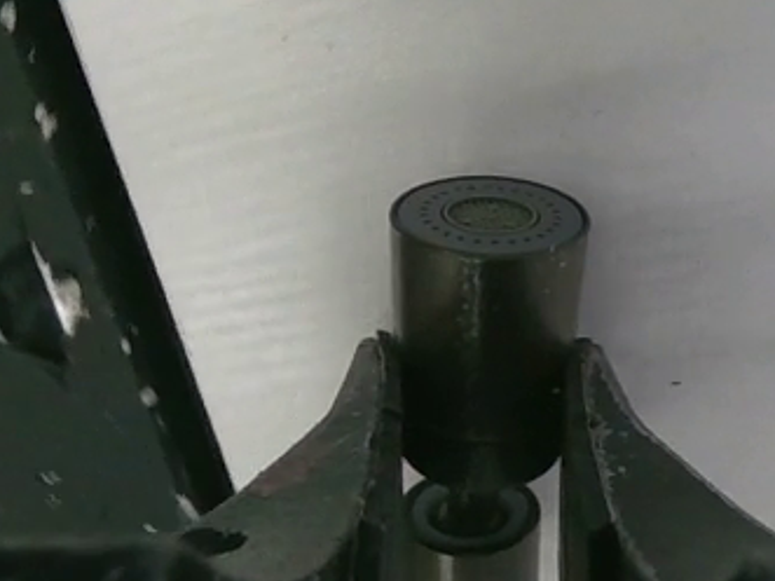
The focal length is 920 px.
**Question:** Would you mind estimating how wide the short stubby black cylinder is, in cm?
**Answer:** approx. 2.5cm

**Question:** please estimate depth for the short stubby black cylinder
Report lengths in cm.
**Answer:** approx. 12.0cm

